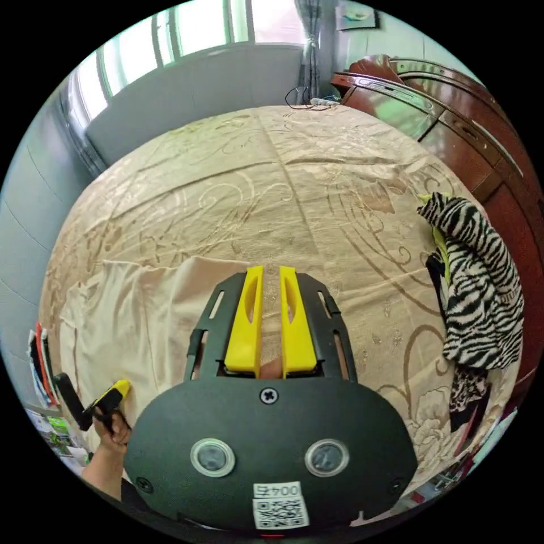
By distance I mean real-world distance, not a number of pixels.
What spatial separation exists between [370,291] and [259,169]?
0.368 metres

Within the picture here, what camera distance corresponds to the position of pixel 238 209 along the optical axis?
11.73 inches

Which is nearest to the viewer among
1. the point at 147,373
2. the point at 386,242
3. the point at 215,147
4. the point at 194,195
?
the point at 147,373

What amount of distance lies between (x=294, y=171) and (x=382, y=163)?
1.064 feet

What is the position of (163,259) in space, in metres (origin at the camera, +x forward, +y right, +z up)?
(0.269, -0.219, 0.037)

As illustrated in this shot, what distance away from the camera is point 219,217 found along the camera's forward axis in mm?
294

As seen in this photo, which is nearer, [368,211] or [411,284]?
[411,284]

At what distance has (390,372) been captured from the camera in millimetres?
174

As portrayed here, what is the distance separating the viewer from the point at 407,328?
198 mm

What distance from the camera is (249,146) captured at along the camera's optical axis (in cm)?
40.5

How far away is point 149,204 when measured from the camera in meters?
0.340

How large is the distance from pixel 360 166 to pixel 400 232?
238 millimetres

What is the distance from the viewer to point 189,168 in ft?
1.264

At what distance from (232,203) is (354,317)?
12.24 inches

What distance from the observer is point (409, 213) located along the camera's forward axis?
28.9 cm

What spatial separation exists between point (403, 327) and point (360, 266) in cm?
12.9

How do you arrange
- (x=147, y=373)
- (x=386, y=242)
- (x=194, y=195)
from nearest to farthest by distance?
1. (x=147, y=373)
2. (x=386, y=242)
3. (x=194, y=195)

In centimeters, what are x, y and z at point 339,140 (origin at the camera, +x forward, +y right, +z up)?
(42.1, 24.1, 50.1)

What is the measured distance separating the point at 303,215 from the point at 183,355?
0.321 metres

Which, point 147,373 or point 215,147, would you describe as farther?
point 215,147

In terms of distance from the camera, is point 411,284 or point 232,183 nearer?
point 411,284

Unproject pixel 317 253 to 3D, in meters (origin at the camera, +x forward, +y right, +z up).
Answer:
(0.259, 0.073, 0.041)

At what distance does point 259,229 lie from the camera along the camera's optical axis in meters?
0.279
